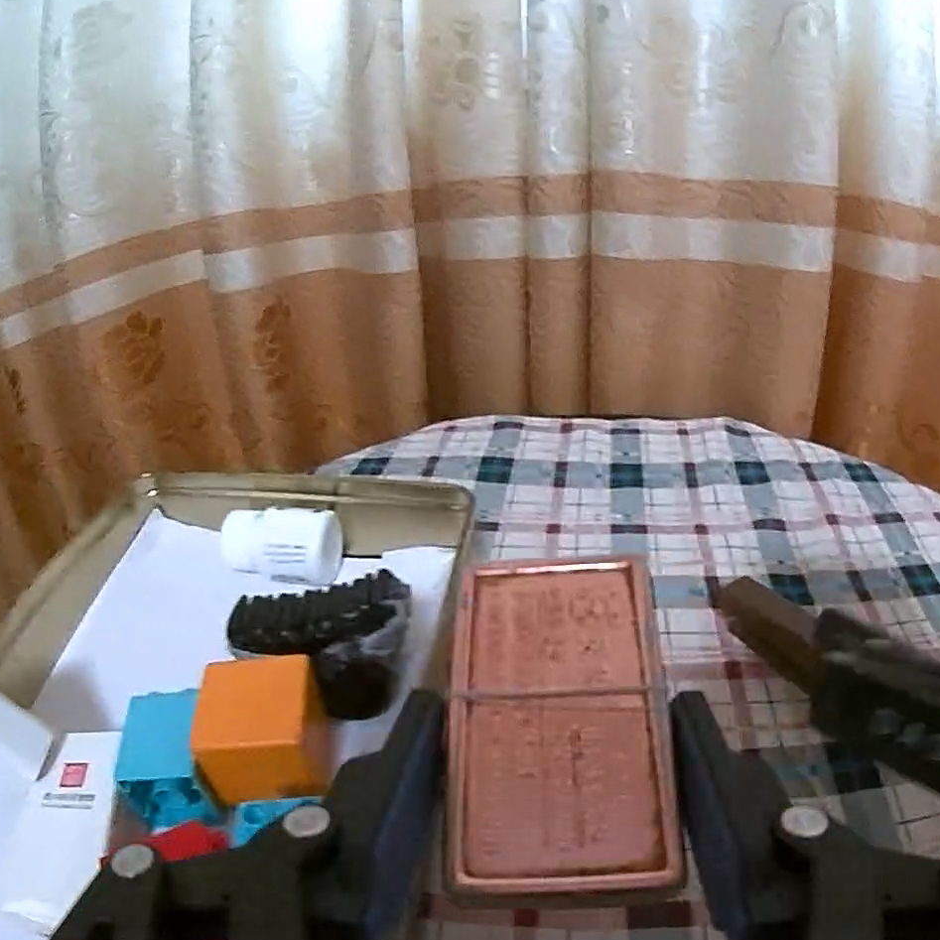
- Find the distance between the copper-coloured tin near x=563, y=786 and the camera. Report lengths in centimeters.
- 9.9 cm
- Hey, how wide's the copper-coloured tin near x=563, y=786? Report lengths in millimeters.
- 40 mm
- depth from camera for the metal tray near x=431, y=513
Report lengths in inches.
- 11.2 in
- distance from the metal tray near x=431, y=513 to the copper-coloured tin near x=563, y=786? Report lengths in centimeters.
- 20.4 cm
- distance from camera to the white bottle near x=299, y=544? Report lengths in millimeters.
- 261 mm
